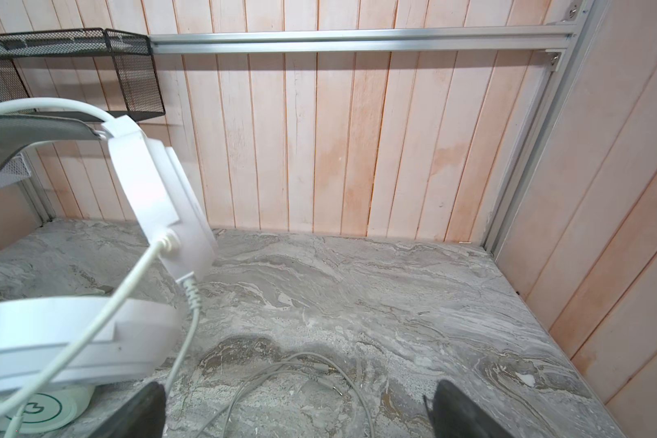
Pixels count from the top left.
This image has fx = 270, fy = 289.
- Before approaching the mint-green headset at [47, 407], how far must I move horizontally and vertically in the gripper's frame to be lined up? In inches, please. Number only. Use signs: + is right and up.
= (-10.7, -8.0)
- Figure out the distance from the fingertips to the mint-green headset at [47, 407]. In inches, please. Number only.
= 14.4
